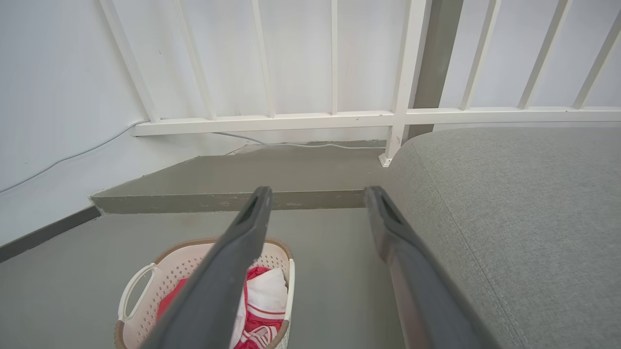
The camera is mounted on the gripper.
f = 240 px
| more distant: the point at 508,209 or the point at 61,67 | point at 61,67 |
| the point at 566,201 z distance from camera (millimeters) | 249 |
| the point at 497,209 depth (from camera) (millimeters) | 267 |
